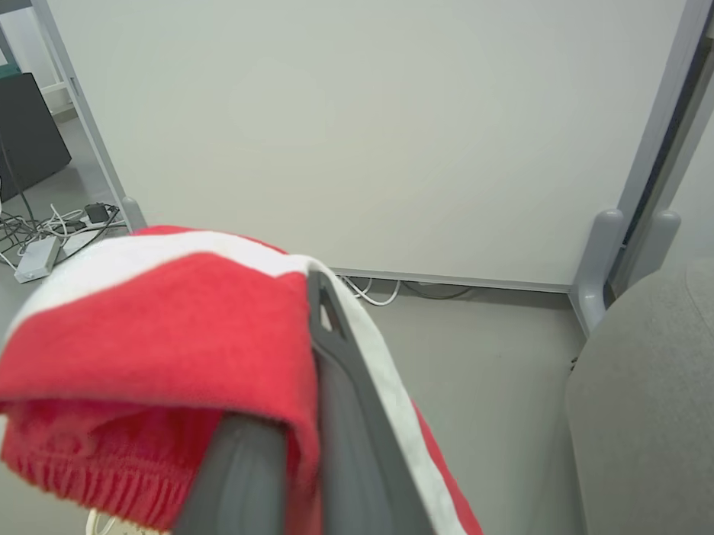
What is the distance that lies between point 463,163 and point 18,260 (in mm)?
1350

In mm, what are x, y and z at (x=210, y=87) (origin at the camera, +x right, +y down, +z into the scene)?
(-259, -321, 623)

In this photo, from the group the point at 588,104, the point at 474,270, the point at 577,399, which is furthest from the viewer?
the point at 474,270

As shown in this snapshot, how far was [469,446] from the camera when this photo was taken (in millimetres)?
589

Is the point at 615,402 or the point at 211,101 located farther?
the point at 211,101

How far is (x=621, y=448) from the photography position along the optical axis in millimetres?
353

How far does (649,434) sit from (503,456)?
297mm

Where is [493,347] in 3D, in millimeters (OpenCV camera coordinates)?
(257, 150, 743)

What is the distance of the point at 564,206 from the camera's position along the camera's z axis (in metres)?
0.657

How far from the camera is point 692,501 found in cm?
26.1

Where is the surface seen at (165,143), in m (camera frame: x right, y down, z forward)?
(-0.389, -0.254, 0.707)

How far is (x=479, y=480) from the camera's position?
0.549 metres

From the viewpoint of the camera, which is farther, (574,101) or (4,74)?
(4,74)

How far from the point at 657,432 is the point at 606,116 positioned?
444mm

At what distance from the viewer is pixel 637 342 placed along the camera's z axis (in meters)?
0.374

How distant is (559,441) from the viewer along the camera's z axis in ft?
1.949

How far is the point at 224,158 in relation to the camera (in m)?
0.706

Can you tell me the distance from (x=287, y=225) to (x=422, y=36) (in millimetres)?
418

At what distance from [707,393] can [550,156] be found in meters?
0.420

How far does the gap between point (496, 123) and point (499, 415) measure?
0.462m

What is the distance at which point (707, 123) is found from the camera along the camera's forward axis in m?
0.549

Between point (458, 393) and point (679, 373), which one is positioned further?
point (458, 393)

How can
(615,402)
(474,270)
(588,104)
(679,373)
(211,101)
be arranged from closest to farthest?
1. (679,373)
2. (615,402)
3. (588,104)
4. (211,101)
5. (474,270)
